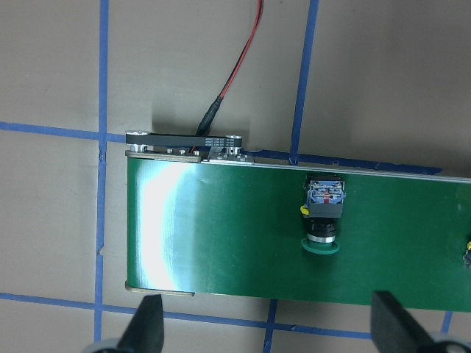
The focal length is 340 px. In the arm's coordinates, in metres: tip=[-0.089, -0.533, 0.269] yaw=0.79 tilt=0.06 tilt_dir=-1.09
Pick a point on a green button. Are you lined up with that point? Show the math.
Green button: at (323, 220)
Spot straight below the gripper: (253, 199)
Offset right in the picture ≈ 0.073 m
Offset up in the picture ≈ -0.024 m
Picture right, in the arm's axes = (cos(yaw), sin(yaw)) = (cos(0.79), sin(0.79)) = (0.704, 0.710)
Picture up, in the arm's axes = (-sin(yaw), cos(yaw)) = (-0.710, 0.704)
Move = offset right × picture right + offset up × picture up = 0.073 × (0.704, 0.710) + (-0.024) × (-0.710, 0.704) = (0.068, 0.035) m
Goal = tip + move = (-0.089, -0.533) + (0.068, 0.035) = (-0.021, -0.498) m
Distance to move = √(0.068² + 0.035²) = 0.076 m
Lined up (within 0.02 m)? 0.076 ≥ 0.02, so no
